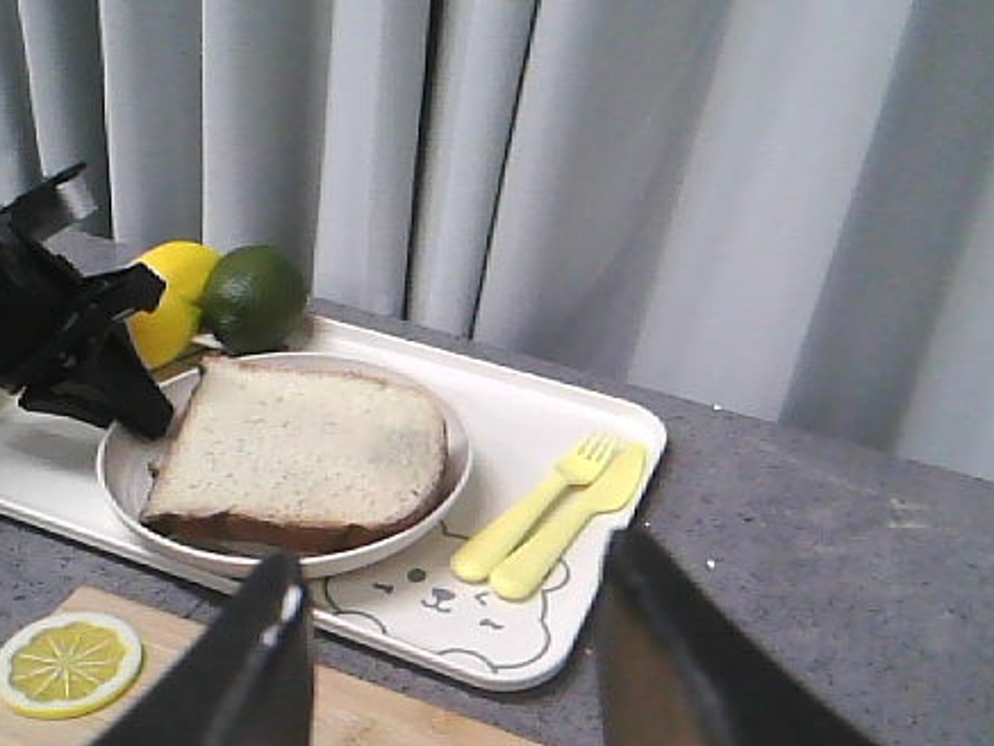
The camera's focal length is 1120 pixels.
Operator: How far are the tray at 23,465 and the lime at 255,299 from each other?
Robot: Close to 17.1 centimeters.
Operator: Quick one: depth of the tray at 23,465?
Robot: The camera is 61.3 centimeters from the tray at 23,465.
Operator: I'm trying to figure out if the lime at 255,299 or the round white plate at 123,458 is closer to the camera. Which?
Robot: The round white plate is closer.
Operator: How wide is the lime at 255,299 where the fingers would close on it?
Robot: It's about 6.8 centimeters across.
